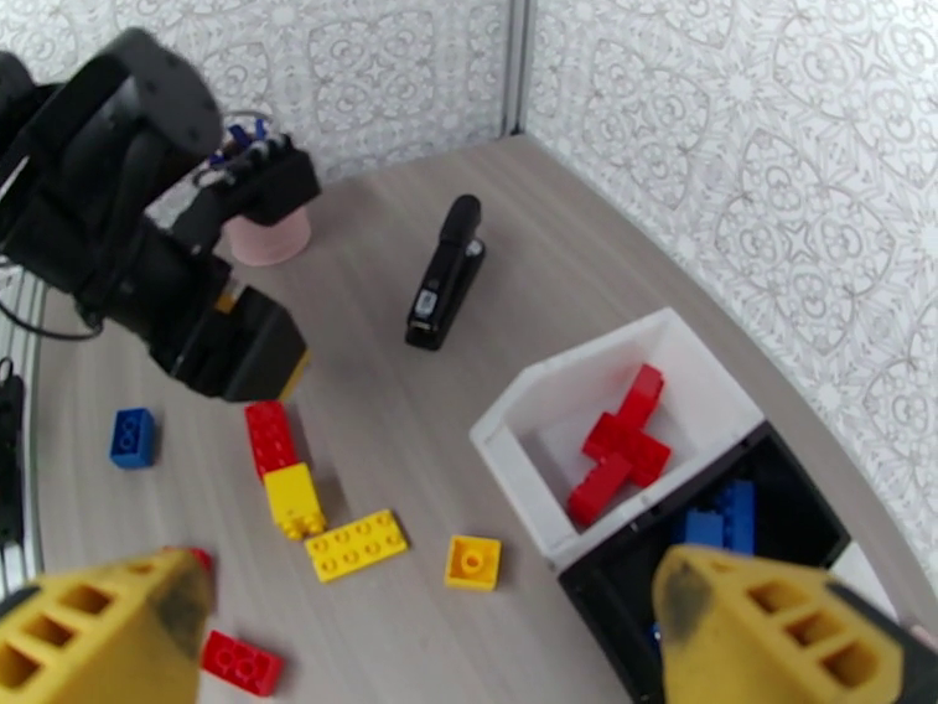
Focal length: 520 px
> How far away along the pointing direction is the white tray at (528,410) from the gripper fingertips (m)? Answer in JSON.
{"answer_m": 0.242}
> Checking alignment with the black tray at (794,495): does the arm go left or right? Answer in JSON.
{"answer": "right"}
> Does the white tray at (528,410) lie on the left-hand or right-hand side of the gripper? Answer in JSON.
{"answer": "right"}
> would 0.062 meters of forward travel leave the gripper short of the black tray at (794,495)
Answer in JSON.
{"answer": true}
